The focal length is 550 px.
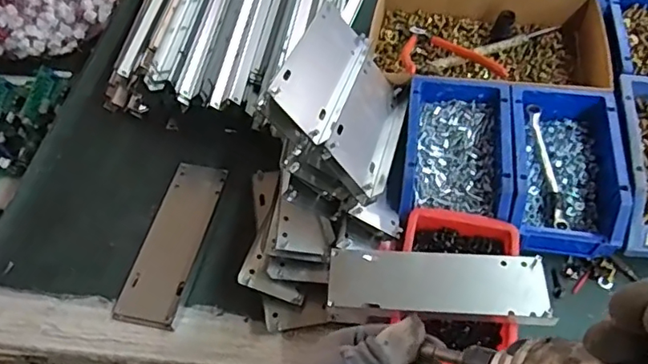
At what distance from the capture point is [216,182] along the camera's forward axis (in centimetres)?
59.1

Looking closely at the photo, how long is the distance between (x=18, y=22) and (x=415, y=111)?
0.59m

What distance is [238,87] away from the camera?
59.8 centimetres

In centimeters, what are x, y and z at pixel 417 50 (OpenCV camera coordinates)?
(11.8, -16.5, 68.9)

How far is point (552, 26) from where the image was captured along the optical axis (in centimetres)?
69.2

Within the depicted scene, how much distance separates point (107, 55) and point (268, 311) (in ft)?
1.35

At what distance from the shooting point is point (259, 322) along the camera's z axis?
50.1cm

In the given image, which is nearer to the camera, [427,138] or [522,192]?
[522,192]

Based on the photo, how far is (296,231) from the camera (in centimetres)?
50.5

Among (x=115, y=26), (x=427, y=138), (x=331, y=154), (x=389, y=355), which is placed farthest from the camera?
(x=115, y=26)

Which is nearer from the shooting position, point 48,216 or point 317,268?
point 317,268

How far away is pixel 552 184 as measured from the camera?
54.1cm

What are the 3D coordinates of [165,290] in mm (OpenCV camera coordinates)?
(-149, 102, 515)

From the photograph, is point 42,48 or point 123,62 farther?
point 42,48

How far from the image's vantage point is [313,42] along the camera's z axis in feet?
1.69

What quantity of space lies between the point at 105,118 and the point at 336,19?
11.73 inches

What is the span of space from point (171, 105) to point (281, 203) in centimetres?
20.7

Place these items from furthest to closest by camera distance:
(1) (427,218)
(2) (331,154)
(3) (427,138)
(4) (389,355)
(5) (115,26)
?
1. (5) (115,26)
2. (3) (427,138)
3. (1) (427,218)
4. (2) (331,154)
5. (4) (389,355)

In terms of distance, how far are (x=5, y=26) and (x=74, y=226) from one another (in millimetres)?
379

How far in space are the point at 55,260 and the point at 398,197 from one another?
0.35m

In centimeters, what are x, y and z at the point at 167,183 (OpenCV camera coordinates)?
(-17.2, 0.1, 60.0)

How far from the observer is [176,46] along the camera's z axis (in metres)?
0.59

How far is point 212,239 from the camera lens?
55.7 cm
